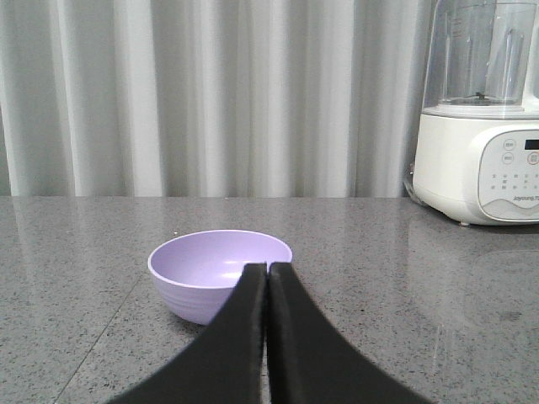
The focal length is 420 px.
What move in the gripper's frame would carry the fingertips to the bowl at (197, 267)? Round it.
It's 0.07 m to the left, 0.16 m down and 0.27 m forward in the gripper's frame.
